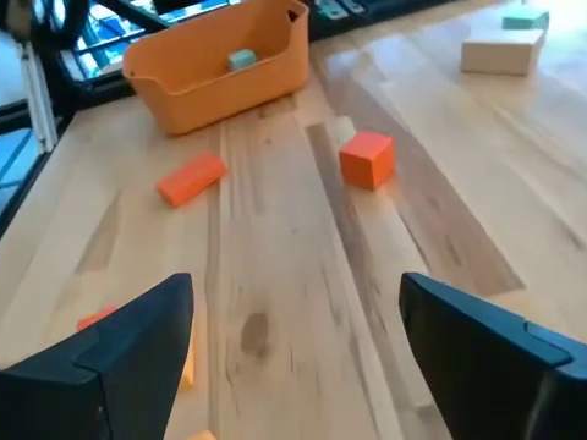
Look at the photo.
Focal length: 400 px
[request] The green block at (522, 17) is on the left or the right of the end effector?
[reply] Right
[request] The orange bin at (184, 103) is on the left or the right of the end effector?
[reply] Left
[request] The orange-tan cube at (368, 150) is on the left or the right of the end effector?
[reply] Right
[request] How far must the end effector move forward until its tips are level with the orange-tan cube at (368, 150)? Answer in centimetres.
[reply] Approx. 19.5 cm
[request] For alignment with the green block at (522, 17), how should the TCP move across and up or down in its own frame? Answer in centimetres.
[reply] Right: 24.0 cm, up: 10.6 cm
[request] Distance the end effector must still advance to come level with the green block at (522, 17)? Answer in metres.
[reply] Approx. 0.331 m
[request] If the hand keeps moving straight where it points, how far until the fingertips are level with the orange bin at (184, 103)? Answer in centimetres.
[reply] Approx. 33.4 cm
